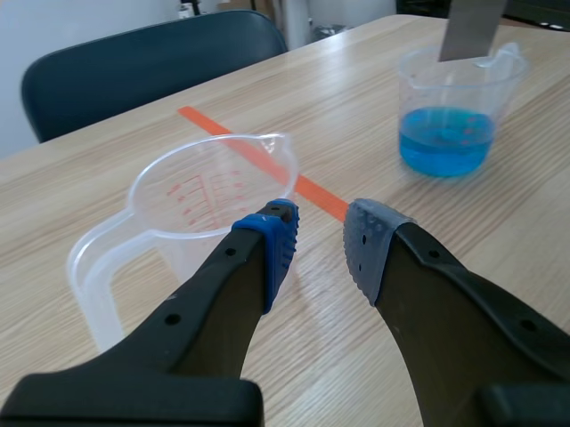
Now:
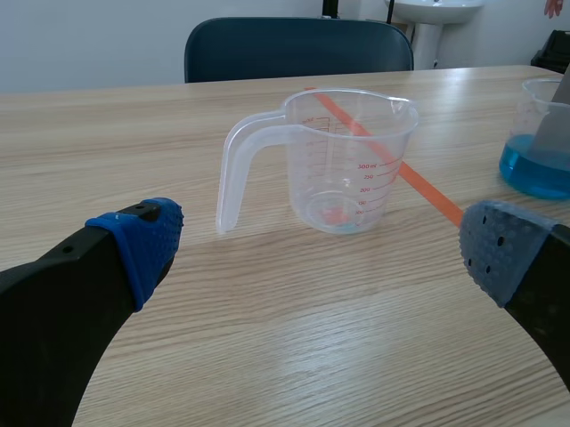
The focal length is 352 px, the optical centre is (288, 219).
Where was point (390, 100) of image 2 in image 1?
[261, 139]
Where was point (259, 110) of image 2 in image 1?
[131, 158]
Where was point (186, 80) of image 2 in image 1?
[40, 139]
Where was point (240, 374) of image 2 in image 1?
out of view
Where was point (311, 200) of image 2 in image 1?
hidden
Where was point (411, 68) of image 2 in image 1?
[285, 48]
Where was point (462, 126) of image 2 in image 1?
[352, 108]
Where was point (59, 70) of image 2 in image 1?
out of view
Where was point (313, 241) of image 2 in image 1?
hidden
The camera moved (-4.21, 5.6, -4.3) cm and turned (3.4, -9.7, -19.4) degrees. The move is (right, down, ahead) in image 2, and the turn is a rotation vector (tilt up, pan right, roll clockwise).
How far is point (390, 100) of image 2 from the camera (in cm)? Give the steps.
In image 1: (261, 139)
Lens distortion: small
Without the rotation = (261, 139) rotated by (-3.4, 9.7, 19.4) degrees = (344, 165)
Disparity in y = 165 − 100 = 65 px
Pixels from centre = 165 − 219 = -54 px
Depth = (focal length × move down − pixels from centre × move ahead) ÷ disparity = (352 × 5.6 − (-54) × (-4.3)) ÷ 65 = (1971.2 − 232.2) ÷ 65 = 1739 ÷ 65 = 26.8 cm
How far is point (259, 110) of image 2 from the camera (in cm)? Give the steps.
In image 1: (131, 158)
Lens distortion: small
Without the rotation = (131, 158) rotated by (-3.4, 9.7, 19.4) degrees = (222, 146)
Disparity in x = 222 − 259 = -37 px
Pixels from centre = 222 − 288 = -66 px
Depth = (focal length × move right − pixels from centre × move ahead) ÷ disparity = (352 × (-4.21) − (-66) × (-4.3)) ÷ (-37) = (-1481.92 − 283.8) ÷ (-37) = -1765.72 ÷ (-37) = 47.7 cm
